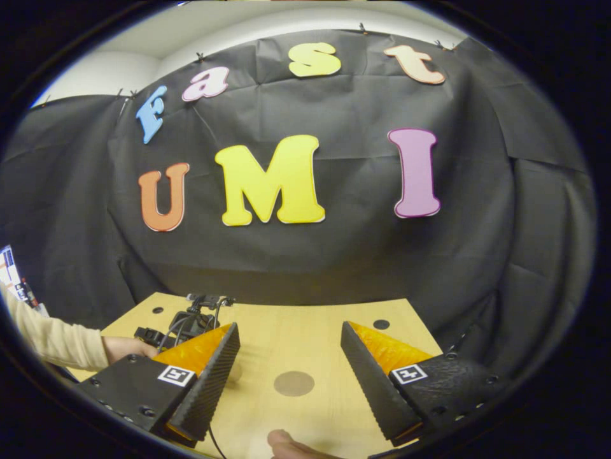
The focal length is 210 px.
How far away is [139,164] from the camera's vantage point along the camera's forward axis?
2.293ft

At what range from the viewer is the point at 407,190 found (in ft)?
1.79

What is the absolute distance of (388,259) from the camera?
620 millimetres

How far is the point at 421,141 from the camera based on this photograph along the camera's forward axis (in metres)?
0.50

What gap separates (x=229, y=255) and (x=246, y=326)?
0.28 meters

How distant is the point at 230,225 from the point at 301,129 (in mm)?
442

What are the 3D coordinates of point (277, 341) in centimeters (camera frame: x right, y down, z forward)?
(-7.5, 35.8, 49.7)

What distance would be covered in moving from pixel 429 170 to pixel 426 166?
0.050 feet

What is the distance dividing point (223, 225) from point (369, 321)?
616mm

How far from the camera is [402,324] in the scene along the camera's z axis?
1.753 ft

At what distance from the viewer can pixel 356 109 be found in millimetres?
551

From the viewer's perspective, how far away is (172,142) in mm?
667

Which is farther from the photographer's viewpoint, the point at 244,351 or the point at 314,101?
the point at 314,101

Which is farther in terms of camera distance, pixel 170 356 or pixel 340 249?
pixel 340 249

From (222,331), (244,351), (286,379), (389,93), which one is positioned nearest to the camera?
(222,331)

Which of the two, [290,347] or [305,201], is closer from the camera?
[290,347]

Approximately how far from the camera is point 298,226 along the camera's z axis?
25.42 inches

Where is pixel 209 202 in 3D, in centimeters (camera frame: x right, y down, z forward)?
(-34.5, -11.4, 68.1)

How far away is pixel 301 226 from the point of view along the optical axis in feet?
2.11

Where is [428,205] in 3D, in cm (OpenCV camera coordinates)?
(37.8, -8.5, 54.3)

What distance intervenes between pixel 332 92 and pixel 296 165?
343mm

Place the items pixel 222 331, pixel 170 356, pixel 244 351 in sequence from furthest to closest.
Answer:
1. pixel 244 351
2. pixel 222 331
3. pixel 170 356

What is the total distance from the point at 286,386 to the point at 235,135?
851mm
